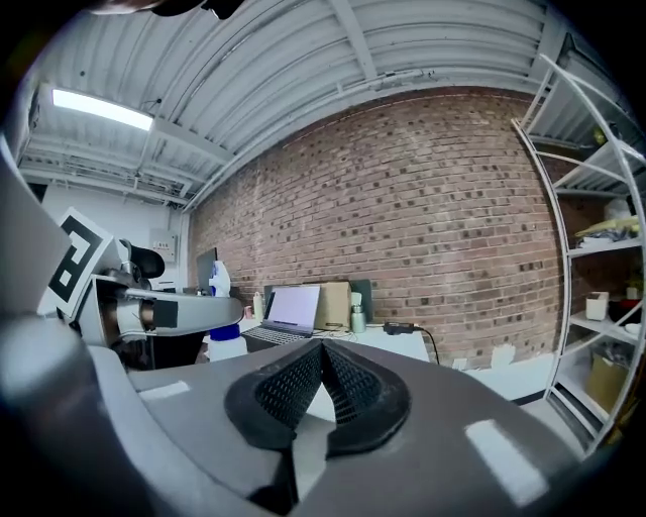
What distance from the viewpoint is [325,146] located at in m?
1.084

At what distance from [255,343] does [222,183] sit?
218.6cm

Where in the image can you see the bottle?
(224, 346)

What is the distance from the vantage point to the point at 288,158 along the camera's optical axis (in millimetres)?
1250

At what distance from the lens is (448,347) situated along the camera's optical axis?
2.184ft

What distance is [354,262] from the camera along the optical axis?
95.5 cm

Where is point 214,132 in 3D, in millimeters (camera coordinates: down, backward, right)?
(-1500, -1266, -1304)

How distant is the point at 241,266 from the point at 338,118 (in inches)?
65.46

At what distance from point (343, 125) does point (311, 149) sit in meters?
0.342

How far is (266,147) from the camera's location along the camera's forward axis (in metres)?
1.407

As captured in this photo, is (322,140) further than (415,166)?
Yes

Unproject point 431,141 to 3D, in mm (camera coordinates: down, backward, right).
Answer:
(-779, -741, 715)

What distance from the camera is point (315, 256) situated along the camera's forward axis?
1.079 metres

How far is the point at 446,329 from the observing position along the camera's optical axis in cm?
68.6

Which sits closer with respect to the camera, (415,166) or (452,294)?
(452,294)

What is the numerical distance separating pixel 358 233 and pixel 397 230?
0.236 meters

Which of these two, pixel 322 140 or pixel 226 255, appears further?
pixel 226 255

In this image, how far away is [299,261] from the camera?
1.137m
